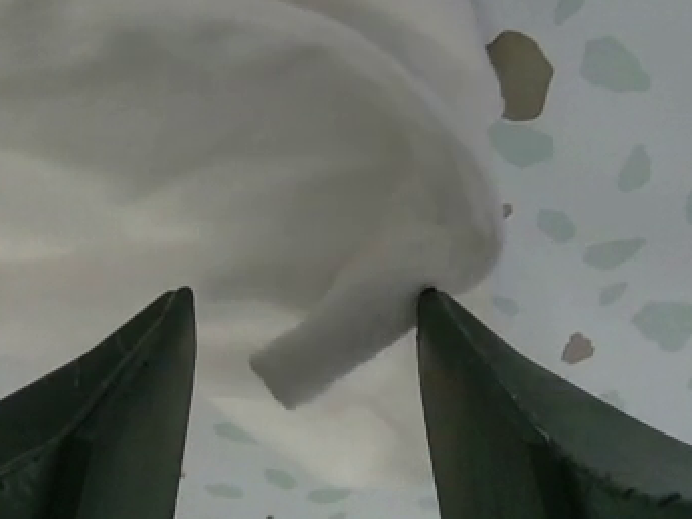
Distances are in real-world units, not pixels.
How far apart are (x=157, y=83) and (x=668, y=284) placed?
0.443ft

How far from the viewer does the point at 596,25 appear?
15.7 cm

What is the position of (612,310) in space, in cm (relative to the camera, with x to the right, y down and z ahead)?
(6.8, 1.3, 20.7)

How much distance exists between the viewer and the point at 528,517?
0.07 m

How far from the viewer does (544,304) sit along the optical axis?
20.5 cm

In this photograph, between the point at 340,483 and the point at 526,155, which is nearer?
the point at 526,155

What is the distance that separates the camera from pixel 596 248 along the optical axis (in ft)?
0.64

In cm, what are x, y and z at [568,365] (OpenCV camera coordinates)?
(6.0, 2.8, 22.0)

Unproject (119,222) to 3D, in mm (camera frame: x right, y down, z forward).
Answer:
(-49, -8, 171)

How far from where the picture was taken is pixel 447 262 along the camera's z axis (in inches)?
6.55

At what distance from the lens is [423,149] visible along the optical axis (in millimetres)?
158

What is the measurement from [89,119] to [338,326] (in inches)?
2.49

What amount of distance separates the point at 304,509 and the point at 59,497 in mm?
200

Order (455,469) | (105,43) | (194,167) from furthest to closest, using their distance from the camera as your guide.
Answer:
(194,167) → (105,43) → (455,469)

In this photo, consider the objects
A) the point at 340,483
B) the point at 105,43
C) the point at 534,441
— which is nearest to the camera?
the point at 534,441

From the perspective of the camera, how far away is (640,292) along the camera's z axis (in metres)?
0.20

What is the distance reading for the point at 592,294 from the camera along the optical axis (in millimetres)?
203

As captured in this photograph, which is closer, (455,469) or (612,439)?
(612,439)

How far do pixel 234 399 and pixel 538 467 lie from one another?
153 millimetres

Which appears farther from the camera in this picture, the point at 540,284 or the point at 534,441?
the point at 540,284

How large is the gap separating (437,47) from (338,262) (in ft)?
0.17

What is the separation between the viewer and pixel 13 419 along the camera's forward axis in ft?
0.27

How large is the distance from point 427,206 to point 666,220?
6.3 centimetres
